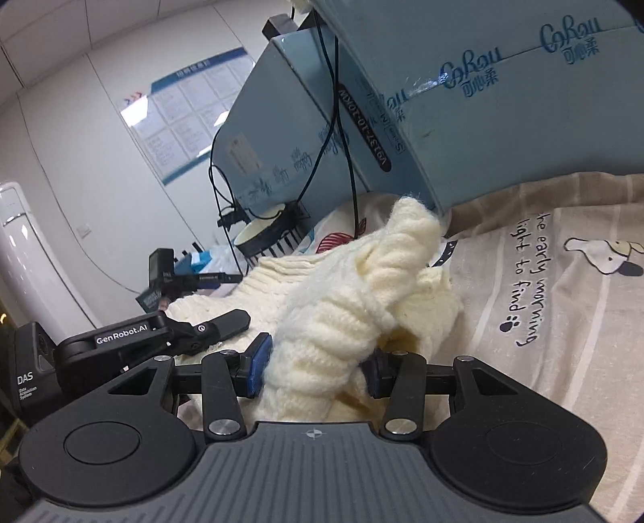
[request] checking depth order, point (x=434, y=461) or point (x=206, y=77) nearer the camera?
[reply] point (x=434, y=461)
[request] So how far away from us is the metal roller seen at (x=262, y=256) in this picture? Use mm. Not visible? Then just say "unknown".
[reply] unknown
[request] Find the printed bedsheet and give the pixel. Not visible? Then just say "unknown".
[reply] (x=564, y=322)
